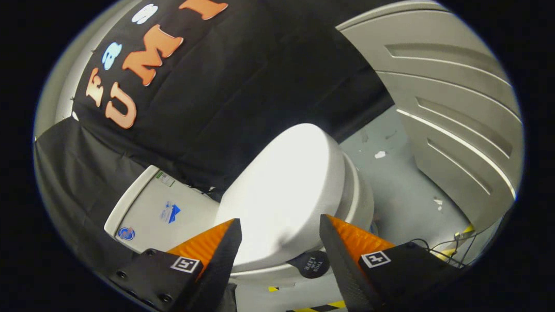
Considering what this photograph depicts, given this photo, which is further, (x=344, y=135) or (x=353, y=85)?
(x=344, y=135)

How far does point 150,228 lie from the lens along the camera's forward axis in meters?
0.345

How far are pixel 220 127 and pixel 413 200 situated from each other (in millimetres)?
1083

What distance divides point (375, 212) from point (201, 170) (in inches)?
46.59

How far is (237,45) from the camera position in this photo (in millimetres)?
688

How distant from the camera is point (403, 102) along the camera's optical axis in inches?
10.85

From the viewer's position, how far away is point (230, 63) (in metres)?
0.751

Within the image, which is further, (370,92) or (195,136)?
(195,136)

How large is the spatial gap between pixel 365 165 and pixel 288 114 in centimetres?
54.2

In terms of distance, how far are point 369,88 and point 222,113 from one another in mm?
926

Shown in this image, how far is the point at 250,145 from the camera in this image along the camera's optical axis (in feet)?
3.619

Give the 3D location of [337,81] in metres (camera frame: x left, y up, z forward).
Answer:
(-0.345, 0.491, 0.849)

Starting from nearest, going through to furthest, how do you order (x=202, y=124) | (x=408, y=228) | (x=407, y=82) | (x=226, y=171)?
(x=407, y=82) < (x=408, y=228) < (x=202, y=124) < (x=226, y=171)

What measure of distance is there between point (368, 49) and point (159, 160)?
1.420 meters

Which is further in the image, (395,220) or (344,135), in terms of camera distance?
(344,135)

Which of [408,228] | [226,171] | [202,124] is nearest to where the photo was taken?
[408,228]

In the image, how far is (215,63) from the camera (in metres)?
0.738

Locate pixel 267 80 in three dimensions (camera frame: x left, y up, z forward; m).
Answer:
(0.053, 0.467, 0.834)

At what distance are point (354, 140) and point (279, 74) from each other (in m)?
0.600

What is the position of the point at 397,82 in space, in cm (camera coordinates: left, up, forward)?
(-22.7, 15.9, 23.0)

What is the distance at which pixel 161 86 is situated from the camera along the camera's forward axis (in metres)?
0.761

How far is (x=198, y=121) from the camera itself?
954mm

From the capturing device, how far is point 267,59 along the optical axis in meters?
0.754
